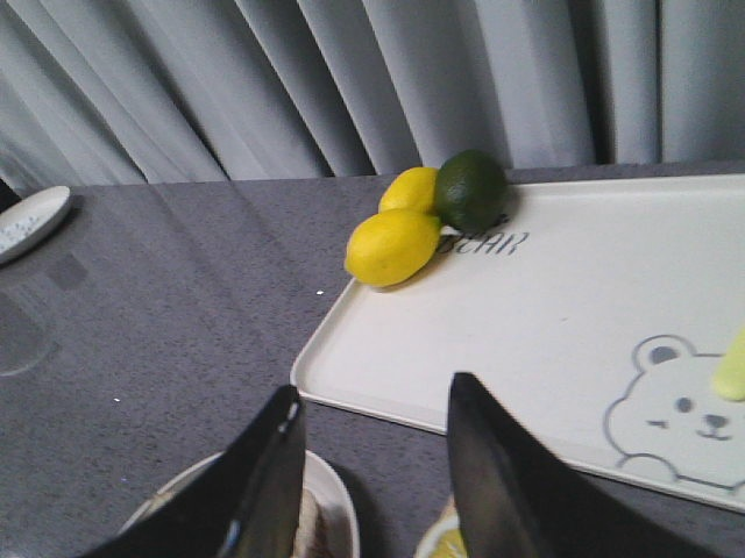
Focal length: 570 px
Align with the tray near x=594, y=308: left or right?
Right.
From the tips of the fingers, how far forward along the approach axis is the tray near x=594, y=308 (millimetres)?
~278 mm.
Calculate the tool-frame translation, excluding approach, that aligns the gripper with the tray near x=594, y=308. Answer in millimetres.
Right 156 mm / down 102 mm.
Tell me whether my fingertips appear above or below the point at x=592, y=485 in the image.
Above.
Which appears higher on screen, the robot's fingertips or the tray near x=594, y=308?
The tray near x=594, y=308.
